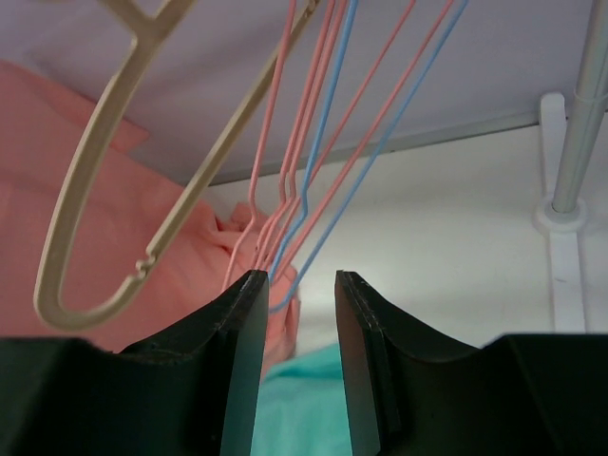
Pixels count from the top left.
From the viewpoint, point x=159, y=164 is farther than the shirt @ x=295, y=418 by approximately 0.306m.
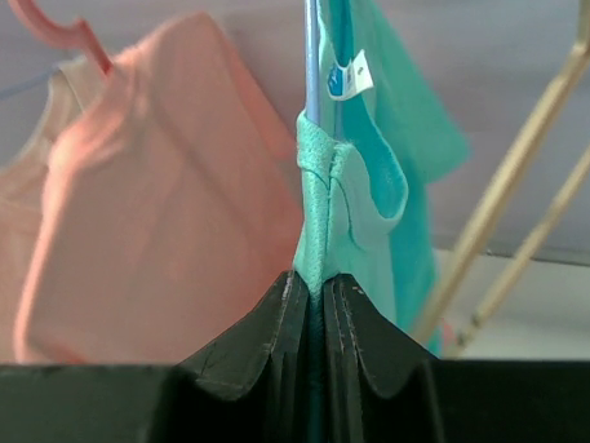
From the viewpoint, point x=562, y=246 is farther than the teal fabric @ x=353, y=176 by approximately 0.528m.
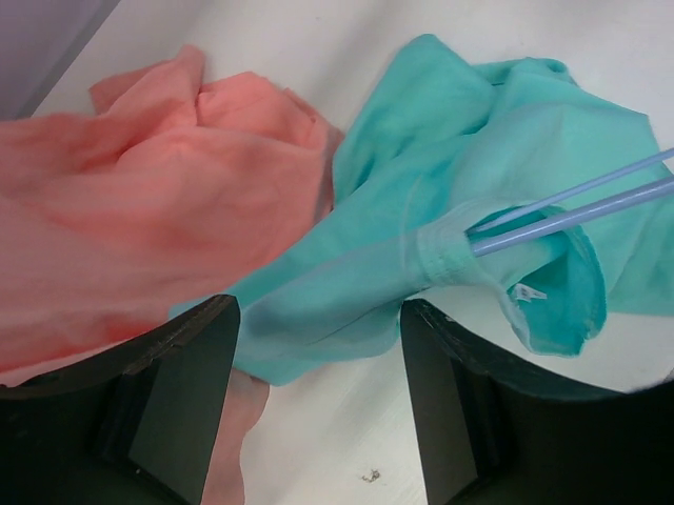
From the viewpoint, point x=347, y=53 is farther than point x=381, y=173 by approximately 0.064m.
